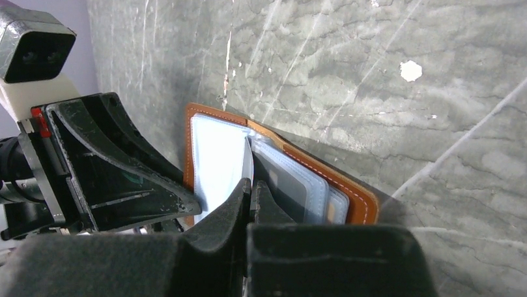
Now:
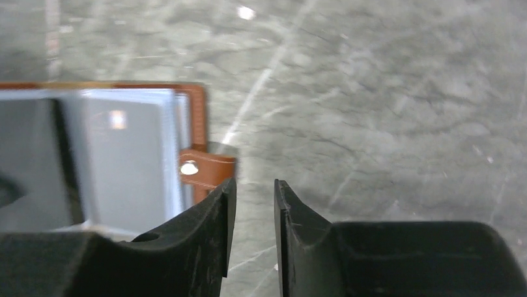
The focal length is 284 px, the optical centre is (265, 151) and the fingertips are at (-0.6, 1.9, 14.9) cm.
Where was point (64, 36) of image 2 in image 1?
[231, 79]
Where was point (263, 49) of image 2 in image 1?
[426, 130]
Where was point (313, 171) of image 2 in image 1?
out of view
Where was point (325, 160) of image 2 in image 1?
out of view
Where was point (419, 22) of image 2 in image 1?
out of view
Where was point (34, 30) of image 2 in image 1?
[217, 71]
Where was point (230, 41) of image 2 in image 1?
[379, 109]
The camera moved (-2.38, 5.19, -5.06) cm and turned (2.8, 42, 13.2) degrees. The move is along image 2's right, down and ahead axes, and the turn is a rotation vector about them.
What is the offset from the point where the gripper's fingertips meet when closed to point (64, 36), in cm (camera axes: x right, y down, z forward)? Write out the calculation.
Match in image 1: (231, 79)
Lens distortion: small
Corrected for the turn = (231, 79) rotated by (-2.8, -42, -13.2) degrees = (-83, 108)
Disparity in x = -83 - 64 = -147 px
Pixels from centre = -83 - 265 = -348 px
Depth = (focal length * move right - pixels from centre * move ahead) / disparity = (284 * (-2.38) - (-348) * (-5.06)) / (-147) = (-675.92 - 1760.88) / (-147) = -2436.8 / (-147) = 16.6 cm
Right of the camera: about -12.0 cm
Down from the camera: about -6.8 cm
Offset = (right, down, depth) - fingertips = (-12.0, -6.8, 16.6) - (-0.6, 1.9, 14.9) = (-11.4, -8.7, 1.7) cm
Would closing now pinch that exact spot? no
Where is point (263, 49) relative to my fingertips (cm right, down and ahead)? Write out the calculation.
Match in image 1: (426, 130)
Lens distortion: small
Corrected for the turn = (426, 130) rotated by (-2.8, -42, -13.2) degrees = (197, 137)
Disparity in y = 137 - 49 = 88 px
Pixels from centre = 137 - 151 = -14 px
Depth = (focal length * move down - pixels from centre * move ahead) / disparity = (284 * 5.19 - (-14) * (-5.06)) / 88 = (1473.96 - 70.84) / 88 = 1403.12 / 88 = 15.9 cm
Right of the camera = (x - centre x) * depth / focal length = (263 - 265) * 15.9 / 284 = -0.1 cm
Down from the camera = (y - centre y) * depth / focal length = (49 - 151) * 15.9 / 284 = -5.7 cm
Offset = (right, down, depth) - fingertips = (-0.1, -5.7, 15.9) - (-0.6, 1.9, 14.9) = (0.5, -7.6, 1.0) cm
Would closing now pinch that exact spot? no
